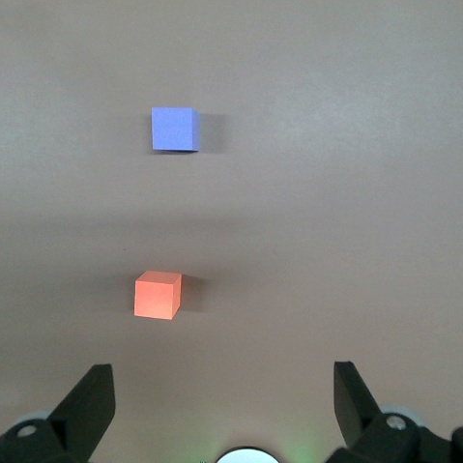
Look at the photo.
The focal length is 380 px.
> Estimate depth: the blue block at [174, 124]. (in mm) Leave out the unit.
546
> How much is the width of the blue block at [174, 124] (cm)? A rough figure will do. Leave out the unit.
7
